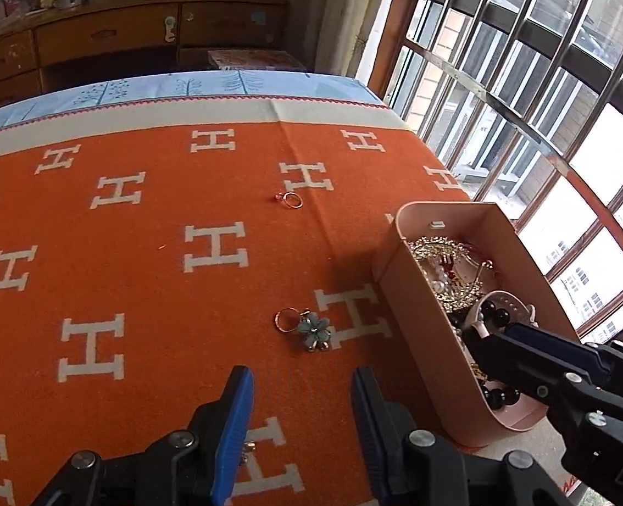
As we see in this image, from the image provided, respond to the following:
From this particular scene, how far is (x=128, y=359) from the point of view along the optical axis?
0.561ft

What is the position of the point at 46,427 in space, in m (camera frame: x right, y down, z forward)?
(-0.152, 0.096, 0.129)

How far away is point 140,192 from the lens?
0.859 feet

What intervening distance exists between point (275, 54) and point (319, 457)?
1.024m

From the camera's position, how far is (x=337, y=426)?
0.567 feet

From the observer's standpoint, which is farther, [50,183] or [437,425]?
[50,183]

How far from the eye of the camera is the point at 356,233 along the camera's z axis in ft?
0.913

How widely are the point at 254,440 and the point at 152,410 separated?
5.9 cm

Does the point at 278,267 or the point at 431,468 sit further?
the point at 278,267

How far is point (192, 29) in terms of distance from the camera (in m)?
0.854

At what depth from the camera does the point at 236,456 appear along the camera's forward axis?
0.258ft

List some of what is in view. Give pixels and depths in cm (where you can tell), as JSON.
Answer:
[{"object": "thin ring", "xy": [292, 200]}, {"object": "flower brooch", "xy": [313, 331], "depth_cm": 19.9}]

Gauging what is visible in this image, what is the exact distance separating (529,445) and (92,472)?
0.864 ft

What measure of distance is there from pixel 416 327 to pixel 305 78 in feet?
1.503

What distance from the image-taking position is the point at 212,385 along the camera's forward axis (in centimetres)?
17.4

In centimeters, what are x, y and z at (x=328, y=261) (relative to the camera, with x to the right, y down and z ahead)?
(1.2, 0.6, 25.2)

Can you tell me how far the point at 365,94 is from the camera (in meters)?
0.509

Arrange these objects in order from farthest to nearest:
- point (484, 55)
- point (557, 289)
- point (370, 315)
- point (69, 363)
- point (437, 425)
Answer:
1. point (484, 55)
2. point (557, 289)
3. point (370, 315)
4. point (437, 425)
5. point (69, 363)
